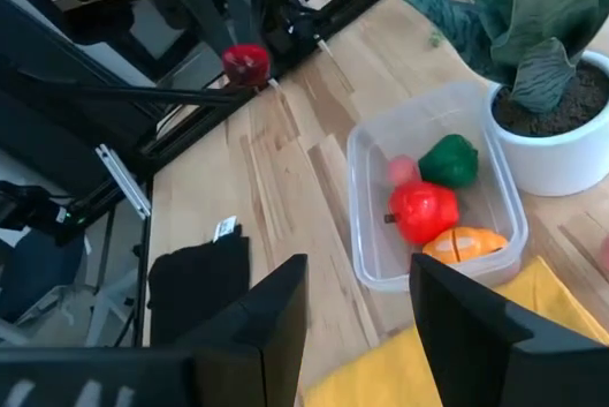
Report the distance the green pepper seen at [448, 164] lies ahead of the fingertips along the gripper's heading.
Estimated 23.5 centimeters.
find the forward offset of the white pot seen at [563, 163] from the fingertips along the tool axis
17.4 centimeters from the fingertips.
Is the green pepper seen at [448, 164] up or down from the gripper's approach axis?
You'd move down.
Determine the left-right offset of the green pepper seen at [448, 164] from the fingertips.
Estimate: 9.7 centimeters to the right.
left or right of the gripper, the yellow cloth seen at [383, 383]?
Right for the yellow cloth seen at [383, 383].
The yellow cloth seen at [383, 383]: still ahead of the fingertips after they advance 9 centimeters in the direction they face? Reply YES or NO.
YES
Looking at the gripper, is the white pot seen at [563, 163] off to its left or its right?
Should be right.
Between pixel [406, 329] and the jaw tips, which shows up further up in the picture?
The jaw tips are further up in the picture.
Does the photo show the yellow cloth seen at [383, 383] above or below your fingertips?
In the photo, the yellow cloth seen at [383, 383] is below the fingertips.
